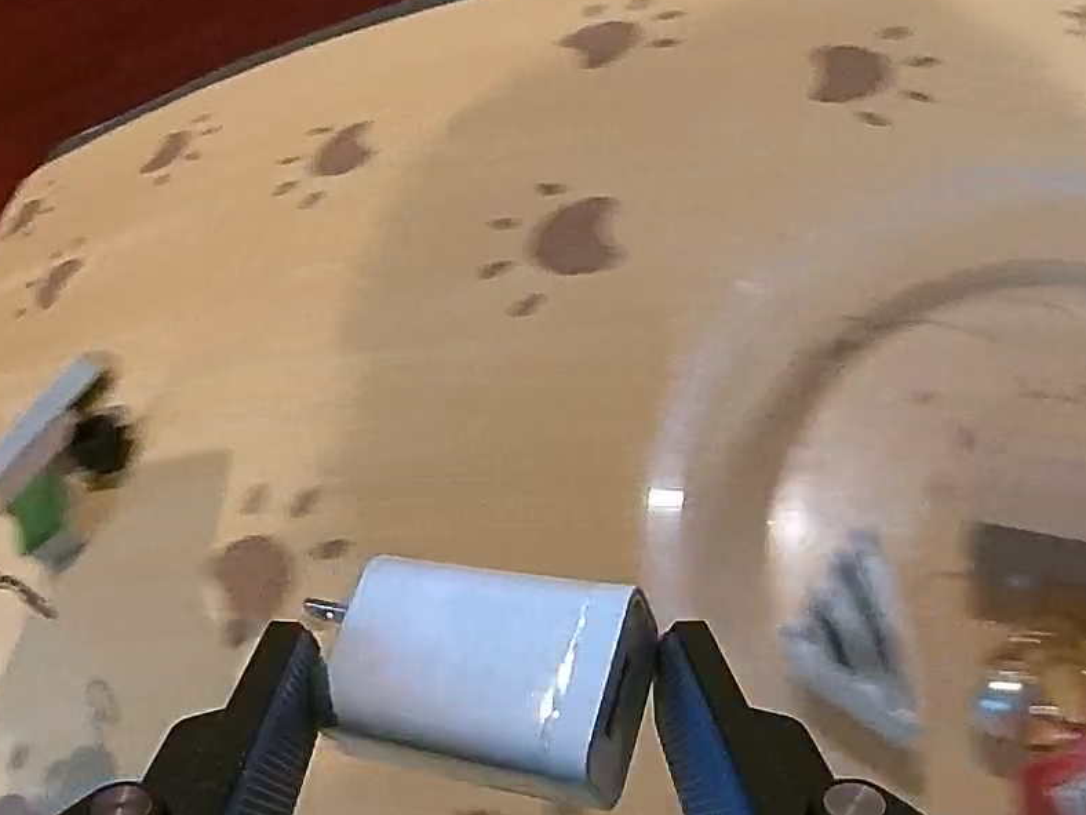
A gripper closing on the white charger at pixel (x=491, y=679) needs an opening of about 2.8 centimetres.
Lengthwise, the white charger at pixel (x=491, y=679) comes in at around 4.5 centimetres.
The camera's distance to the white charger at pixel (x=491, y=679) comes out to 10.9 centimetres.
